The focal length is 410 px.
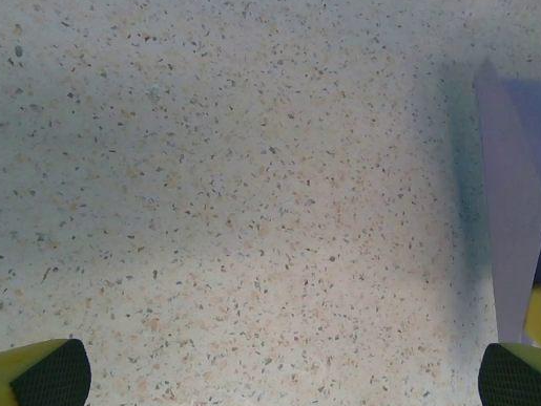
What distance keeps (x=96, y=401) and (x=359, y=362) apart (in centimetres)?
14.6

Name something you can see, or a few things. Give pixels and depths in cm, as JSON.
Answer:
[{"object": "paper plane", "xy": [514, 223], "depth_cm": 24.4}]

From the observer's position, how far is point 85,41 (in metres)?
0.210

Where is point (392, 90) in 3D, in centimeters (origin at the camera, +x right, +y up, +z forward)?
(8.7, 8.0, 29.1)

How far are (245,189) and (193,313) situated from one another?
73 mm

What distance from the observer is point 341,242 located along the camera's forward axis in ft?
0.827

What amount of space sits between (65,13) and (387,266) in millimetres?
232

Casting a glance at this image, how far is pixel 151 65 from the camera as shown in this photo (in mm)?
222

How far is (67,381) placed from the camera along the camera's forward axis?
8.5 cm

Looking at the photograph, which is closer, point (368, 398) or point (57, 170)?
point (57, 170)

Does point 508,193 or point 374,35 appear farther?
point 374,35

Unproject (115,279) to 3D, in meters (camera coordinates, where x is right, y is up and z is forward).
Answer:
(-0.075, -0.037, 0.196)

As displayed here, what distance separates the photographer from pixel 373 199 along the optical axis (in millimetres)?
268

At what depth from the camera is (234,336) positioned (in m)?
0.215

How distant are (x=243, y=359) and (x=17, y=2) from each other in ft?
0.691

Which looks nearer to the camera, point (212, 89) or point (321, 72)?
point (212, 89)

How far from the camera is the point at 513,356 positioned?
0.259ft

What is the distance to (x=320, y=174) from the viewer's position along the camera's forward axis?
254 mm
